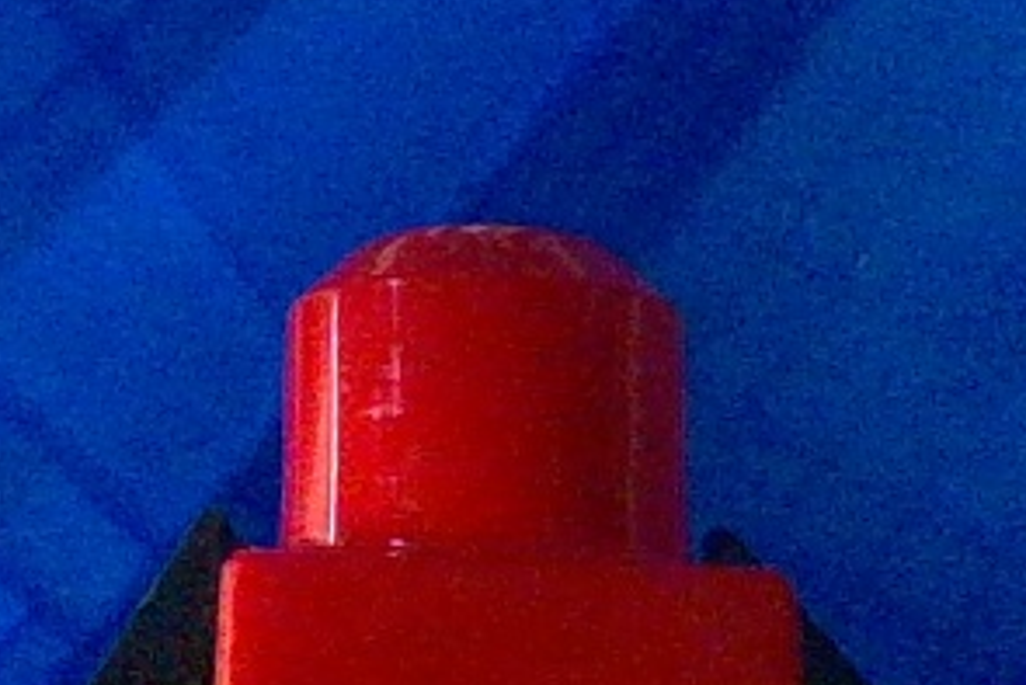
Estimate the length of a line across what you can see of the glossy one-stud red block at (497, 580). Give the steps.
Actual span ≈ 3.0 cm
Opposite edges: (224, 580), (777, 580)
Span in the image = 777 - 224 = 553 px
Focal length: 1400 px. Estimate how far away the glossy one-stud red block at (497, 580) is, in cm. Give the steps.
Depth = focal length * actual span / span in the image = 1400 * 3.0 / 553 = 7.6 cm
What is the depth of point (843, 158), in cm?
36.0
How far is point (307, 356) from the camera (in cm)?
9.4
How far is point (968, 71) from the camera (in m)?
0.36
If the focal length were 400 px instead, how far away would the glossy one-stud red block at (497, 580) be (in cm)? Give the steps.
Depth = focal length * actual span / span in the image = 400 * 3.0 / 553 = 2.2 cm
